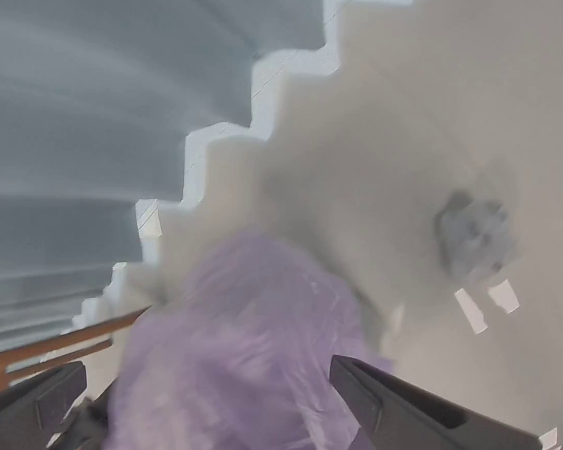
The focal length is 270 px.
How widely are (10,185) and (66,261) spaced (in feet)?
0.691

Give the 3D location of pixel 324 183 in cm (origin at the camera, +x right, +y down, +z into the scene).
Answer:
(6.5, -6.2, 40.5)

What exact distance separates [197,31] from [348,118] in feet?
0.774

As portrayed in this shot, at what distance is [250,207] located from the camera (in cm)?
46.2

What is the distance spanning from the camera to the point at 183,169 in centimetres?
47.0

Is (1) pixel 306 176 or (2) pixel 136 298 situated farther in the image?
(2) pixel 136 298

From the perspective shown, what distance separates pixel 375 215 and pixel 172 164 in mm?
344

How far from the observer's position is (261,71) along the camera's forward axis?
0.430 metres

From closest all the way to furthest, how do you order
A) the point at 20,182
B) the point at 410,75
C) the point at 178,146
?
the point at 20,182
the point at 410,75
the point at 178,146

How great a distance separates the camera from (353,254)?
1.281 ft

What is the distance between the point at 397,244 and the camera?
0.363 meters

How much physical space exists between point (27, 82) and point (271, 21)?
0.336 meters

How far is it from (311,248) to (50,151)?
1.307ft

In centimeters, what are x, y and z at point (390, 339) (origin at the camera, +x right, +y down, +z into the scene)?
(16.3, 16.0, 36.7)

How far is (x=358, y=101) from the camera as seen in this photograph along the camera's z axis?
0.374 m

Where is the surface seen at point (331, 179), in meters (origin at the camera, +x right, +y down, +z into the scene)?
(0.075, -0.066, 0.400)

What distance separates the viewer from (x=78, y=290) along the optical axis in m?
0.534

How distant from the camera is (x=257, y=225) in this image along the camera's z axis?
0.457 metres

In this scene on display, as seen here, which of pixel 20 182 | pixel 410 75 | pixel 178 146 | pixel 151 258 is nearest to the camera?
pixel 20 182

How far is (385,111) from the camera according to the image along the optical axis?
1.180 feet

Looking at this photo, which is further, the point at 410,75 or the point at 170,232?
the point at 170,232

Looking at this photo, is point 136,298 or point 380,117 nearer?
point 380,117

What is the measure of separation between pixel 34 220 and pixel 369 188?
535 millimetres
